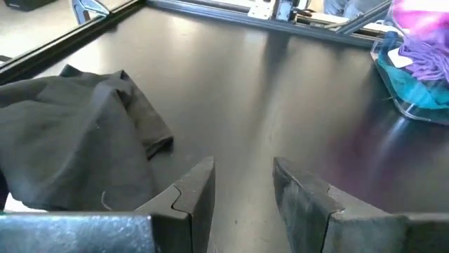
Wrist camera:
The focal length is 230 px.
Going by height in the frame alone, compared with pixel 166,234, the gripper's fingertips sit higher.
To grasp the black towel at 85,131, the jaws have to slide left.
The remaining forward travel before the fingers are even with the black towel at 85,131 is 4 inches.
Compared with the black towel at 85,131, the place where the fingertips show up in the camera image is lower.
